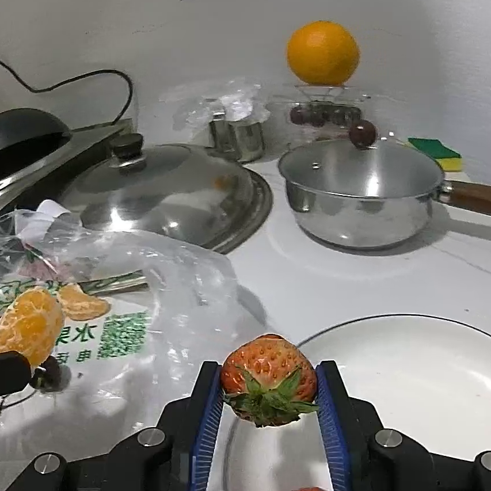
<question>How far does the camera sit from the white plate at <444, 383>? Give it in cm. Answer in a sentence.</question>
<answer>In this image, the depth of the white plate at <444, 383> is roughly 19.7 cm.</answer>
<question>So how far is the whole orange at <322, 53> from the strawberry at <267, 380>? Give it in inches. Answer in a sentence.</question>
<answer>Measured in 3D, the distance from the whole orange at <322, 53> to the strawberry at <267, 380> is 15.9 in.</answer>
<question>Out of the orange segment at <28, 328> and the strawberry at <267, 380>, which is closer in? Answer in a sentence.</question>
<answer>In this photo, of the orange segment at <28, 328> and the strawberry at <267, 380>, the one closer to the camera is the strawberry.</answer>
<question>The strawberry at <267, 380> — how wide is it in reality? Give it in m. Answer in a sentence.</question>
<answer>A gripper closing on the strawberry at <267, 380> needs an opening of about 0.030 m.</answer>
